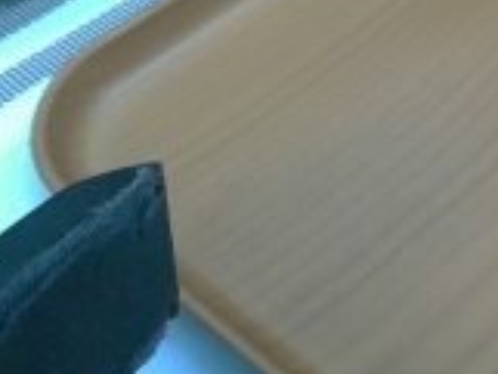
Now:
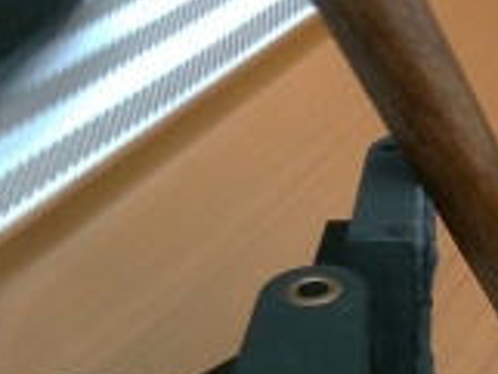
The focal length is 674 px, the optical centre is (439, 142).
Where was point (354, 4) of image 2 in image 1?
moved
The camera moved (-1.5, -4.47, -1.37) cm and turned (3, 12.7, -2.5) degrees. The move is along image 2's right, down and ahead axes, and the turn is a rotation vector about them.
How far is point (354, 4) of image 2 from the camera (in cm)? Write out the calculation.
In image 1: it moved, so can't triangulate
Estimated depth ≈ 7.4 cm
